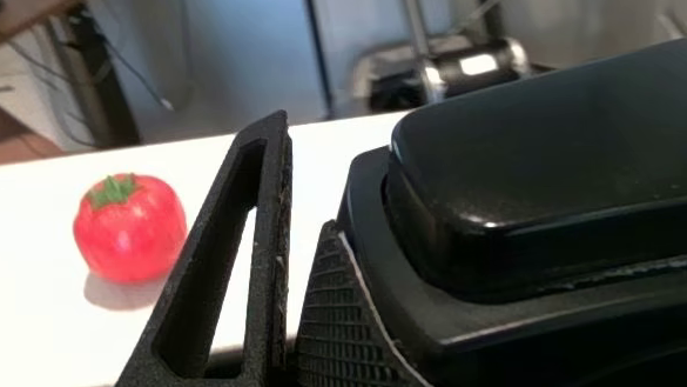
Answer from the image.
Guess how far the red tomato at (129, 226) is from the lens. In m, please.
Answer: 0.50 m
Which of pixel (78, 371) and pixel (83, 112) is at the greater distance from the camera?
Answer: pixel (83, 112)
I want to know how far pixel (372, 15) is from the camera. In m, please.
Answer: 1.88 m
